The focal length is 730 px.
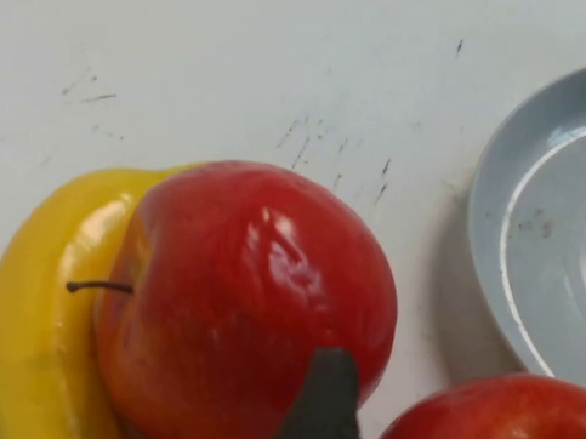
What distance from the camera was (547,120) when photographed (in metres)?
0.27

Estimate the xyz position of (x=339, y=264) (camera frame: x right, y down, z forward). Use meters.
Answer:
(0.011, 0.011, 0.172)

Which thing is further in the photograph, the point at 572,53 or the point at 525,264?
the point at 572,53

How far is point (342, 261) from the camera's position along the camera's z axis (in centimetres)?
17.3

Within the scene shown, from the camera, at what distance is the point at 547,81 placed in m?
0.29

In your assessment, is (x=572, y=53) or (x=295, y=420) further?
(x=572, y=53)

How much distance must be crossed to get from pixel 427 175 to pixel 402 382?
82 mm

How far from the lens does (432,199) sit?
10.29 inches

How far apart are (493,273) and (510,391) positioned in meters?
0.10

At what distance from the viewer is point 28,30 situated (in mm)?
334

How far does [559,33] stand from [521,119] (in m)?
0.07

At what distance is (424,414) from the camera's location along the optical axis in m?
0.14

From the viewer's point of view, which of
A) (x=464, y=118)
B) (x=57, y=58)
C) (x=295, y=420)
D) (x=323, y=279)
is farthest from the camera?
(x=57, y=58)

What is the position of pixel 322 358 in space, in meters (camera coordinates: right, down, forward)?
(0.004, 0.021, 0.109)

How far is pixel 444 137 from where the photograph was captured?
27.8cm

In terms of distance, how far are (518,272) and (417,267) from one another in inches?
1.27

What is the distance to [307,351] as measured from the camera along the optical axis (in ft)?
0.53

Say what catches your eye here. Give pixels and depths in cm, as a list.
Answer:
- thinner banana (30, 361): 19.5 cm
